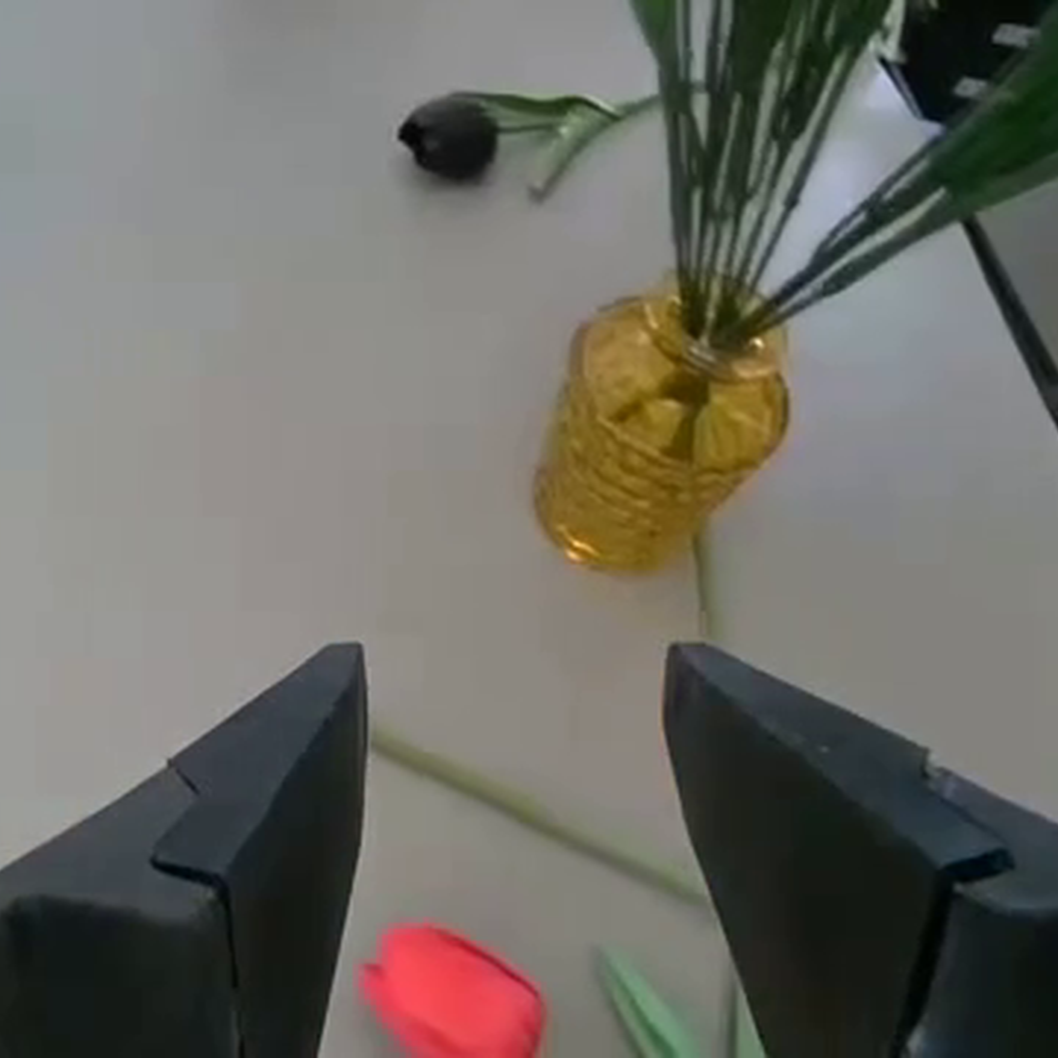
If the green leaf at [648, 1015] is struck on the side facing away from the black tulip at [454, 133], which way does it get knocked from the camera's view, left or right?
Left.
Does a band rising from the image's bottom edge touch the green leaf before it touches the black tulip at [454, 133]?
Yes.
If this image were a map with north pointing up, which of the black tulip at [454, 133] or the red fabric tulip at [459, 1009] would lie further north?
The black tulip.
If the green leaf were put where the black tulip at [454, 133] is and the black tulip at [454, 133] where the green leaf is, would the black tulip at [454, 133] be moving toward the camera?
Yes.
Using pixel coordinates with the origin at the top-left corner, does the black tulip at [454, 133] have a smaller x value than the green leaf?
Yes.
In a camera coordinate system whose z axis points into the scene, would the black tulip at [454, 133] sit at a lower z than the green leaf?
No.
